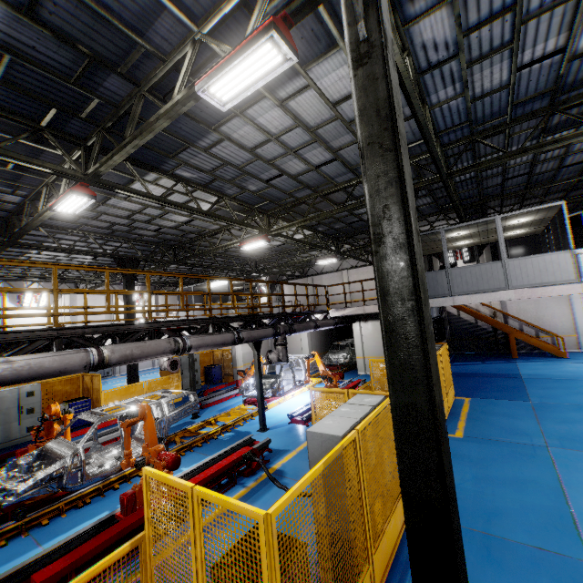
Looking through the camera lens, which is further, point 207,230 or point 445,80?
point 207,230

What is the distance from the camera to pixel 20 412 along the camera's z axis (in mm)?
11742

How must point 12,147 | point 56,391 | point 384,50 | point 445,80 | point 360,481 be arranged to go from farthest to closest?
point 56,391 → point 12,147 → point 445,80 → point 360,481 → point 384,50

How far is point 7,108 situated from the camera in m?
6.53

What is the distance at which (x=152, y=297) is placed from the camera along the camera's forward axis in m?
32.4

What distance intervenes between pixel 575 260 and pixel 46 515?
17165 millimetres

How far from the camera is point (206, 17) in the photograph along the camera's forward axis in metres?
5.00

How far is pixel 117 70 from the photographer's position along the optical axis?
5809 millimetres

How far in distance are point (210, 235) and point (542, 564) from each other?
53.8 feet

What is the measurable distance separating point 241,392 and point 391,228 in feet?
40.1

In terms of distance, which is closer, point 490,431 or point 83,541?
point 83,541

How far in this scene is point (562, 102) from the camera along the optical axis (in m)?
8.08

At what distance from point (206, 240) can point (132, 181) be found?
257 inches

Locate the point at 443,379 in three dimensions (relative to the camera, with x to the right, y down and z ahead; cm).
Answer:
(550, 319, 1057)

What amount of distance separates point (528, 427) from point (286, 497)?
9.54m

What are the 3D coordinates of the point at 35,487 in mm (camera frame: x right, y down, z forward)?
(-5501, 4212, 6254)

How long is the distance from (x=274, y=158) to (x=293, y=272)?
22079 mm

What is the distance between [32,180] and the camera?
952 centimetres

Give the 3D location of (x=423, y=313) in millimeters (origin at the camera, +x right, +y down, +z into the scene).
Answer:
(1275, 216, 2824)

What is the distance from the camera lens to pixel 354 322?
17.2 metres

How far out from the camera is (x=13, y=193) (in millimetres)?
10062

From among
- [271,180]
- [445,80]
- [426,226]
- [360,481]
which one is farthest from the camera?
[426,226]
